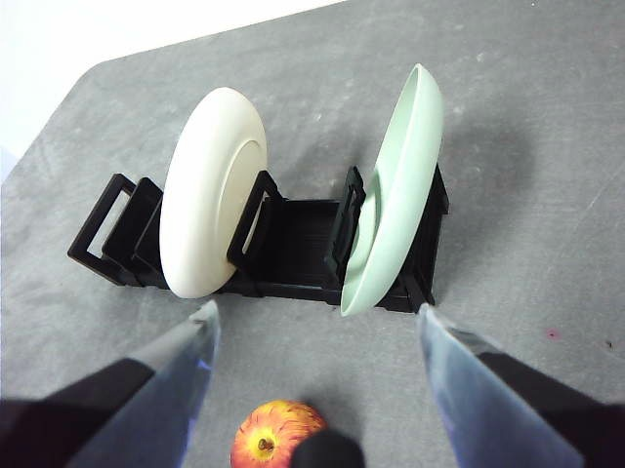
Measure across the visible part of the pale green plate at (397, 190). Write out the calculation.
Real size ≈ 16.1 cm
Opposite edges: (357, 312), (434, 81)
Apparent size = √((434 - 357)² + (312 - 81)²) = 243 px
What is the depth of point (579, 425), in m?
0.061
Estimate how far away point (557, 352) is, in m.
0.327
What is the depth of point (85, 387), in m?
0.072
